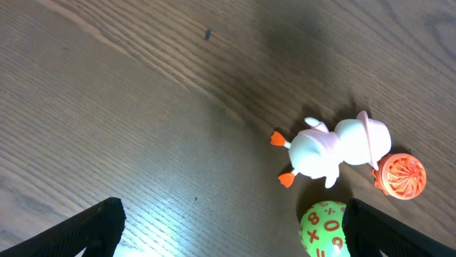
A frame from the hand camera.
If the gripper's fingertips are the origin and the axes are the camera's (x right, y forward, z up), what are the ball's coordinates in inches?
(3.5, 4.8, -2.6)

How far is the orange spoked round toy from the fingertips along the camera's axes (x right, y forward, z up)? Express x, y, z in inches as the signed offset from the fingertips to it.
(7.7, 6.5, -0.8)

